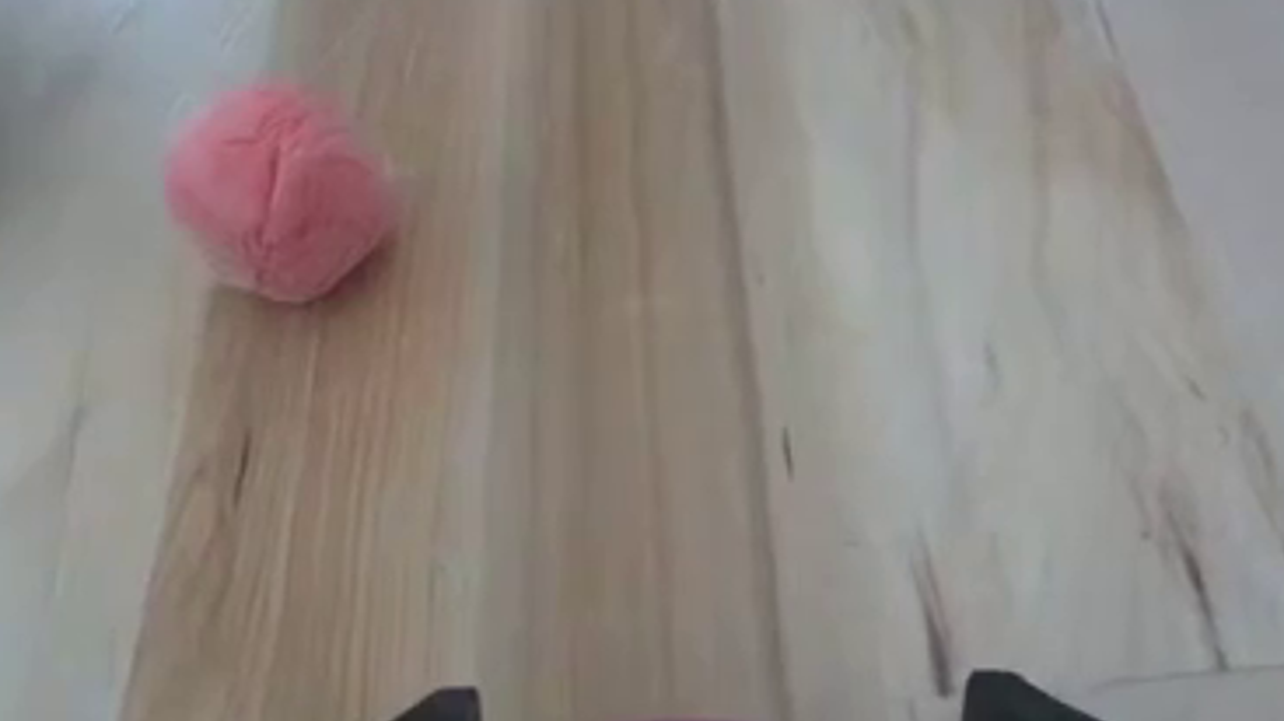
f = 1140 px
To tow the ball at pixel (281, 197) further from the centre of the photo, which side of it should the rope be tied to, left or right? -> left
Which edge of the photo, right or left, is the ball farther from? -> right
